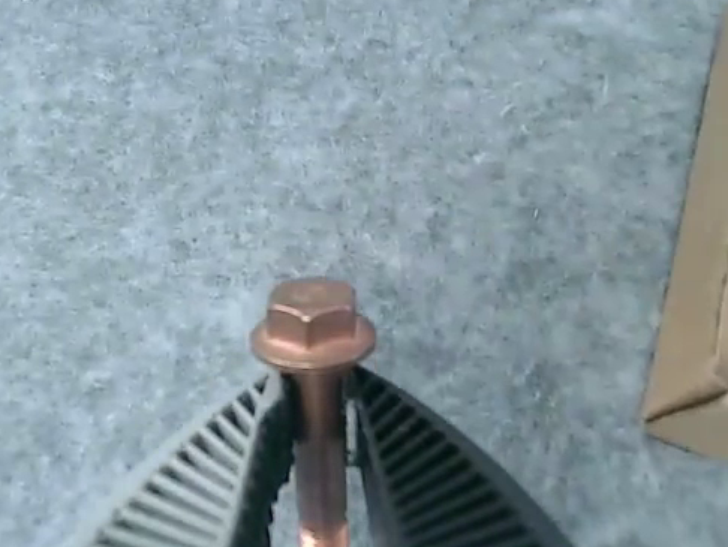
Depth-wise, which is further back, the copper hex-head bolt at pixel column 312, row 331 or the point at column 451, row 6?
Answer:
The point at column 451, row 6.
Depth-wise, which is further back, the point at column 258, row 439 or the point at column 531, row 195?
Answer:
The point at column 531, row 195.
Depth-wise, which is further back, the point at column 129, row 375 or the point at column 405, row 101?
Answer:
The point at column 405, row 101.
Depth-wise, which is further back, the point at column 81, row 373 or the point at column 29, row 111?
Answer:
The point at column 29, row 111.
